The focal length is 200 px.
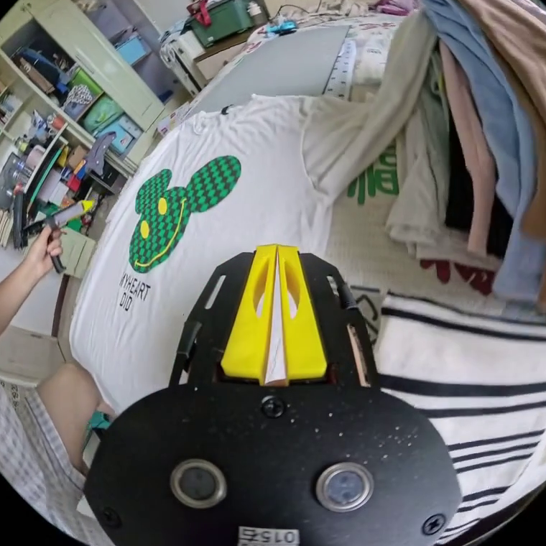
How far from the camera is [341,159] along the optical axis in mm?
211

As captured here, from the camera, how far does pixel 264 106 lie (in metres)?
0.329

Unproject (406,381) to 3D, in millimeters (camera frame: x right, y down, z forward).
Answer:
(105, 89, 129)

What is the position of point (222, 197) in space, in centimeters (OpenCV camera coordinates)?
(-7.9, -11.6, 29.1)

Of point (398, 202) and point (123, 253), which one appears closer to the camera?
point (398, 202)

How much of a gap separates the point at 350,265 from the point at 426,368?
0.126 m

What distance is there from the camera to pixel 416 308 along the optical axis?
137 millimetres

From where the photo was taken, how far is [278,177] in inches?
10.32

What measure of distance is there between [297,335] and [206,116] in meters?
0.595

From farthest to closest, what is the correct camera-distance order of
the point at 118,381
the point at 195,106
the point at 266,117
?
the point at 195,106 > the point at 266,117 > the point at 118,381

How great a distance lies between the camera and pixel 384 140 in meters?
0.198

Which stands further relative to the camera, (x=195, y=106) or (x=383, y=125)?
(x=195, y=106)

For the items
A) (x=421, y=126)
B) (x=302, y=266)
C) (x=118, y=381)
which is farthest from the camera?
(x=118, y=381)

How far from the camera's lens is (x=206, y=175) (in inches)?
12.80

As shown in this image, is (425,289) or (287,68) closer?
(425,289)

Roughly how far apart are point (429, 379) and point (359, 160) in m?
0.240

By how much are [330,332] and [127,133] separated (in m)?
2.584

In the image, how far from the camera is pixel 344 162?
21.0 centimetres

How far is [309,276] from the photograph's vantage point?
9.4 cm

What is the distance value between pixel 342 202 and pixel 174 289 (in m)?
0.257

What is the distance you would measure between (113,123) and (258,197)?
7.676 ft

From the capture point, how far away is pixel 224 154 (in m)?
0.327

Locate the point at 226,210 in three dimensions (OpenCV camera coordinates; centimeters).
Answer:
(-6.8, -8.9, 27.8)
